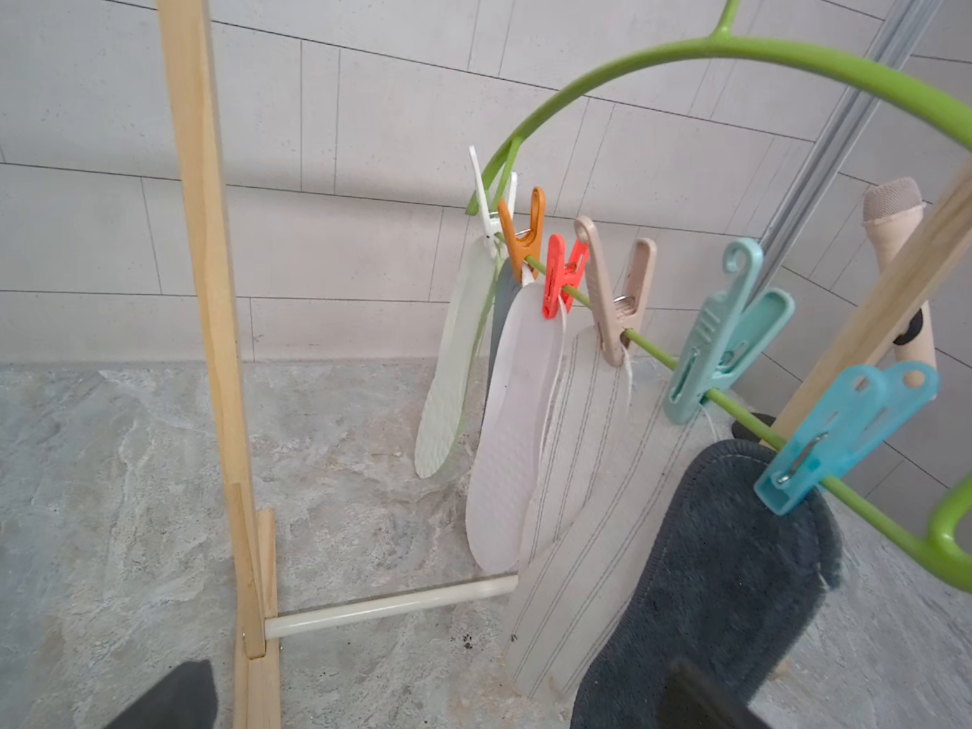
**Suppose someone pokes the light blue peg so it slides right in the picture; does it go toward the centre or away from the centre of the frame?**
Away from the centre.

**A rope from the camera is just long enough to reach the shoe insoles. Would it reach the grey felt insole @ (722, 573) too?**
Yes.

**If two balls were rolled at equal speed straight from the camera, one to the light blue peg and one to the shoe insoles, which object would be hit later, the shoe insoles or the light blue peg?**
The shoe insoles.

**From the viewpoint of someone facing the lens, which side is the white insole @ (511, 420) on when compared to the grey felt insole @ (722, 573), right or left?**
Right.

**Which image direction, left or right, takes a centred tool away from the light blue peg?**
Left.

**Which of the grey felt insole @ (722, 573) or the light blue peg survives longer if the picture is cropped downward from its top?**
The grey felt insole.

